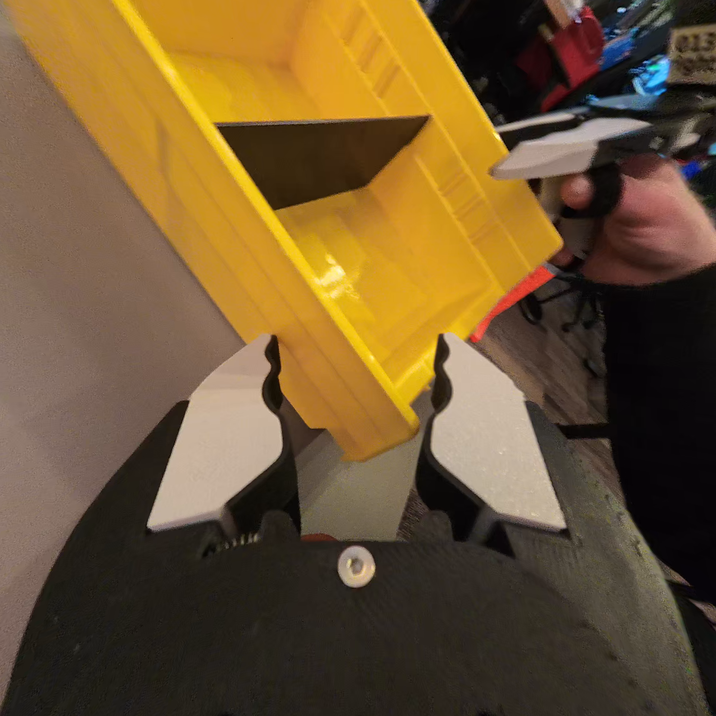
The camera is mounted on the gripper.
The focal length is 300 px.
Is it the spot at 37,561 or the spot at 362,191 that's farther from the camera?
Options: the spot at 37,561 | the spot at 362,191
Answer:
the spot at 362,191
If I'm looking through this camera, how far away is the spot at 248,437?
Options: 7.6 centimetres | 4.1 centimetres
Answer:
7.6 centimetres
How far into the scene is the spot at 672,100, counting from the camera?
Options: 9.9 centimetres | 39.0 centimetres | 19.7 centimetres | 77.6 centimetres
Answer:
19.7 centimetres
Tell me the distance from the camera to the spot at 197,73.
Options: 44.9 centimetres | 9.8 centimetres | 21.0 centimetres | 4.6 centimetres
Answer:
21.0 centimetres
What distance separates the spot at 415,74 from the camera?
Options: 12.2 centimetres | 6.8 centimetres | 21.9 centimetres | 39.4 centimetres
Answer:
21.9 centimetres
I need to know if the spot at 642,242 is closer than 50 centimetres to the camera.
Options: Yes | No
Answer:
Yes
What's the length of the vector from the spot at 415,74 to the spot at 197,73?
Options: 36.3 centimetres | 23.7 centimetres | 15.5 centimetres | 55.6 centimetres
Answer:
15.5 centimetres
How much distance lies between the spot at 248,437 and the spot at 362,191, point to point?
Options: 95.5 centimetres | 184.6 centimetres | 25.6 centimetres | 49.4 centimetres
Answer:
25.6 centimetres
